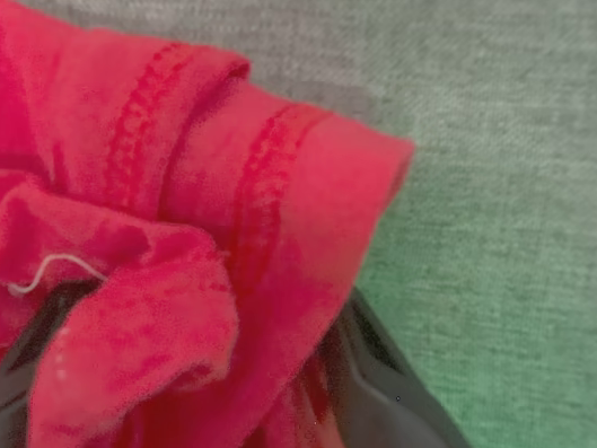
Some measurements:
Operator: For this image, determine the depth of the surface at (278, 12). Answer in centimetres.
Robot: Roughly 9.1cm
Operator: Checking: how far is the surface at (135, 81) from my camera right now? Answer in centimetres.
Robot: Roughly 7.9cm
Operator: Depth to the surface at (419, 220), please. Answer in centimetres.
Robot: Roughly 9.4cm
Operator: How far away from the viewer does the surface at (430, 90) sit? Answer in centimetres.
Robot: Roughly 9.3cm
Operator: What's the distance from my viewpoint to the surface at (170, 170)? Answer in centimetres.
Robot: Roughly 8.1cm
